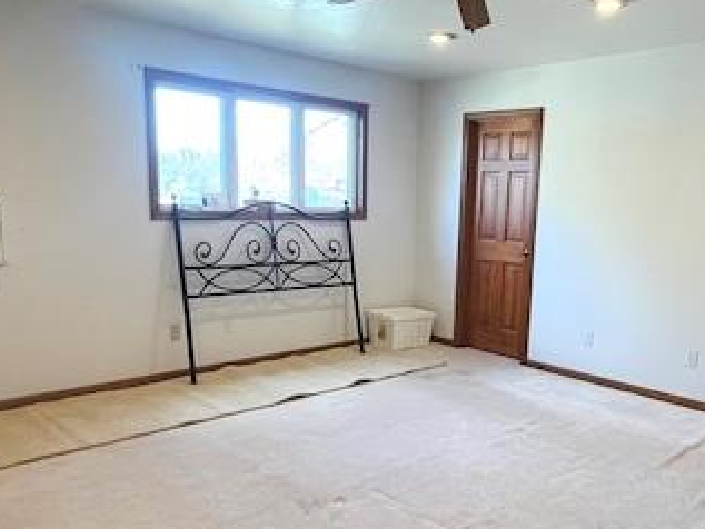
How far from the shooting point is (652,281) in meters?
4.16

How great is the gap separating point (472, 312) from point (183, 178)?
2690 millimetres

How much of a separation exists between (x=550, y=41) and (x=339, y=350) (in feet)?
9.74

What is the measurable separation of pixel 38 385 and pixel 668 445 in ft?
12.6

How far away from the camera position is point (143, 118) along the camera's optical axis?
4.39m

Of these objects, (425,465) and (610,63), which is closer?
(425,465)

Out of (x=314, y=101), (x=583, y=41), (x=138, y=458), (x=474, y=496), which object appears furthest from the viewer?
(x=314, y=101)

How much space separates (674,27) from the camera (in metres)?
3.60

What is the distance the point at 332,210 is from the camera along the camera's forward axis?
5.41 meters

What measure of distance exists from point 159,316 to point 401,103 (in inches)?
111

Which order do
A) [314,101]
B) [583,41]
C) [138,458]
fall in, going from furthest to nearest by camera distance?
1. [314,101]
2. [583,41]
3. [138,458]

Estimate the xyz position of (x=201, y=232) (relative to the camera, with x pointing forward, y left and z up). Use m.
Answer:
(4.74, 1.06, 0.21)

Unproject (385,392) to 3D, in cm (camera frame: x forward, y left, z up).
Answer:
(433, -25, -91)

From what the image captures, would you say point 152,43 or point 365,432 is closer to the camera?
point 365,432

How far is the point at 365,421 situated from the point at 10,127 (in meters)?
2.67

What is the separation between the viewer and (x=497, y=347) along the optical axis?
5.40 meters

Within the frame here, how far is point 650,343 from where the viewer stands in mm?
4171

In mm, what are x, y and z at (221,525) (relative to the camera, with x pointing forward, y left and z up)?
(2571, 526, -1083)

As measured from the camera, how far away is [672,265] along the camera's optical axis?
4.04 meters

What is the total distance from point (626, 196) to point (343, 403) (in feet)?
8.13

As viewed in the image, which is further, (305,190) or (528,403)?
(305,190)

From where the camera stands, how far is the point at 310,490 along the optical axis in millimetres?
2871

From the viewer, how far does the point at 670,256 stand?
13.3ft
